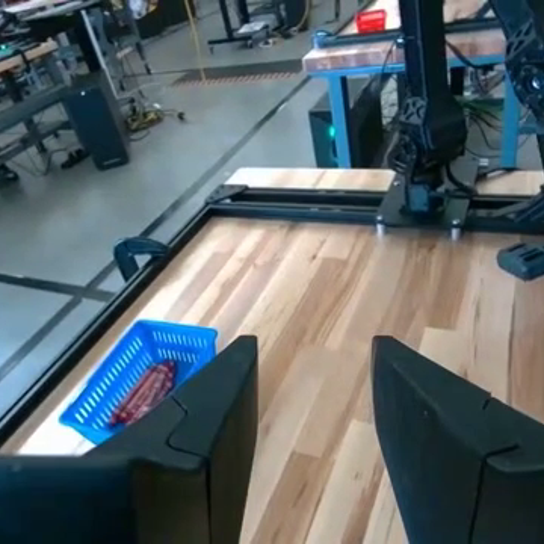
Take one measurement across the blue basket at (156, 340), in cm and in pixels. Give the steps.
Real span ≈ 16.0 cm
Opposite edges: (69, 426), (191, 326)
Apparent span = √((191 − 69)² + (426 − 326)²) = 158 px
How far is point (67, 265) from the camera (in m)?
2.64
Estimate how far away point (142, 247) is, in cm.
77.3
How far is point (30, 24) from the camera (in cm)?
362.3
